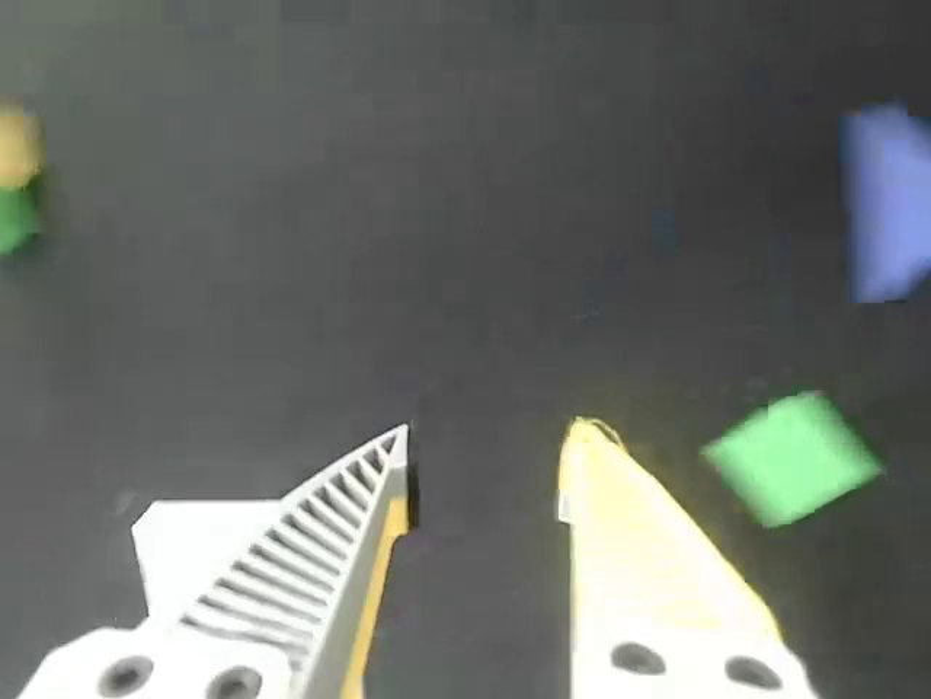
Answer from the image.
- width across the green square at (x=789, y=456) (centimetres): 4.5
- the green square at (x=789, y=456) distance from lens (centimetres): 23.7
